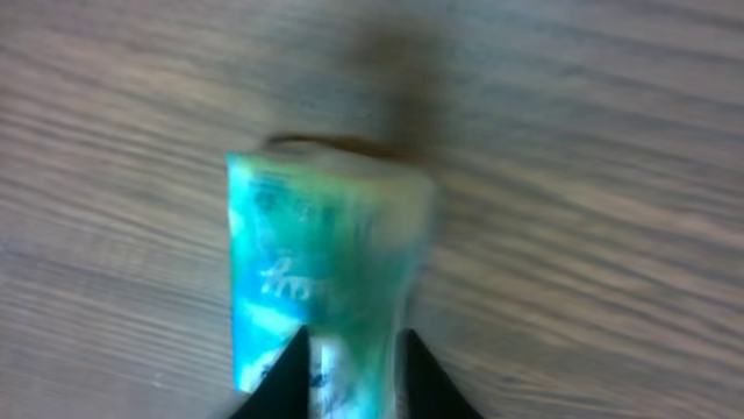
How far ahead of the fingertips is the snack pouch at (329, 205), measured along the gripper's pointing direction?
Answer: 0.5 centimeters
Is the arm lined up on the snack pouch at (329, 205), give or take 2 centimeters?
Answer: no
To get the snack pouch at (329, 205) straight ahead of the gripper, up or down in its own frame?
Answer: up
